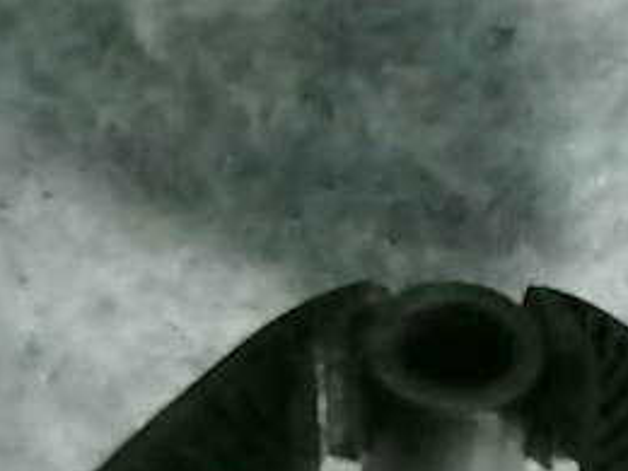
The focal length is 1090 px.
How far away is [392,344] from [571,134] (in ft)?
0.10

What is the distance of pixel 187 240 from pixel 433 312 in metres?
0.04

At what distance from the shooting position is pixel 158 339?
0.459 ft

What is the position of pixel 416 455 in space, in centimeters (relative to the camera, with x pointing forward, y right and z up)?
(10.6, 1.0, -2.1)

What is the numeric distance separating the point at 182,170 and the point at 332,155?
17 mm

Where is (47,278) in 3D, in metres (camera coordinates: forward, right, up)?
(0.138, -0.031, -0.005)

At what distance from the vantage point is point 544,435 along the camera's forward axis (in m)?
0.11

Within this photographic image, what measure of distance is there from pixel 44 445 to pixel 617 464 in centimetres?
8.1

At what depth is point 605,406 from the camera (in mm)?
103

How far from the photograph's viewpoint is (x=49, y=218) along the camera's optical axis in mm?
134

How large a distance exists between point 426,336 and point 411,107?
2.6 centimetres

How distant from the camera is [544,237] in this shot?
125 millimetres

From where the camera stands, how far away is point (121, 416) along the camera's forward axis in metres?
0.15

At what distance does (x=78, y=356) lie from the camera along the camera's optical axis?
0.469 ft

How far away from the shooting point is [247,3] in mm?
117

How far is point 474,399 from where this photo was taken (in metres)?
0.10

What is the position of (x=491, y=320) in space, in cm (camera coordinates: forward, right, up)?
(10.8, 1.7, -0.8)
